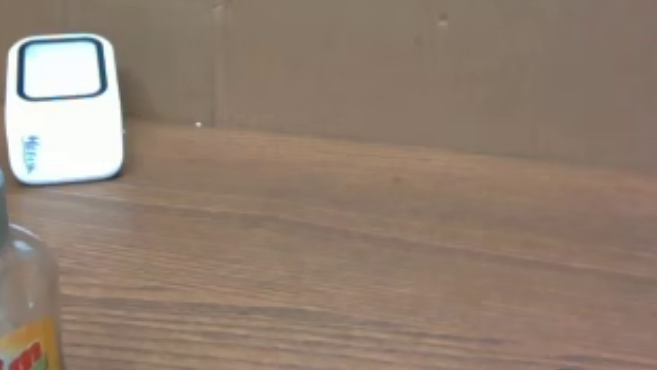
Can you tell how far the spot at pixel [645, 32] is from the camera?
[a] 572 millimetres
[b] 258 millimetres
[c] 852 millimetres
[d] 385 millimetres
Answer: a
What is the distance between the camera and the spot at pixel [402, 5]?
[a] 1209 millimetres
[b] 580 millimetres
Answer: b
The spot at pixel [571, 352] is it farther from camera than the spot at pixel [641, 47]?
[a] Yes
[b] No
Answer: b
